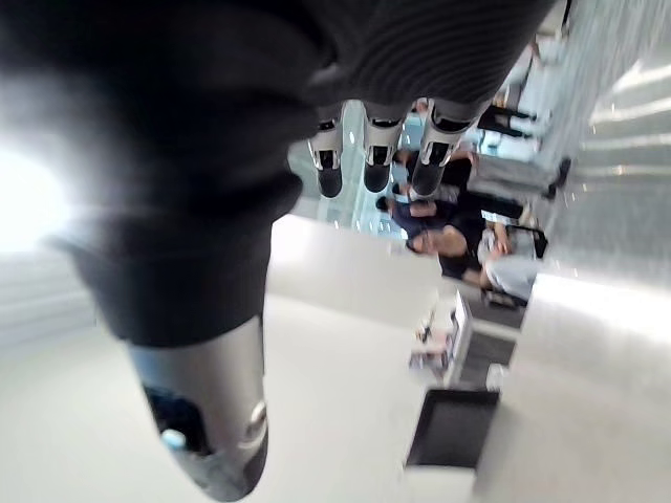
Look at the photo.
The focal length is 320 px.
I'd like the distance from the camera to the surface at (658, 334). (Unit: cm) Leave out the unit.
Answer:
27.1
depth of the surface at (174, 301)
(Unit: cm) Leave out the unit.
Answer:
6.0
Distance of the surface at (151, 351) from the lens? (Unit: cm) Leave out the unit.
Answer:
6.6
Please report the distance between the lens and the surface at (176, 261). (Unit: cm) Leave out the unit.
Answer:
5.6
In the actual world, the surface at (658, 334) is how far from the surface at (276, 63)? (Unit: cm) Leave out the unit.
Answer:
38.3
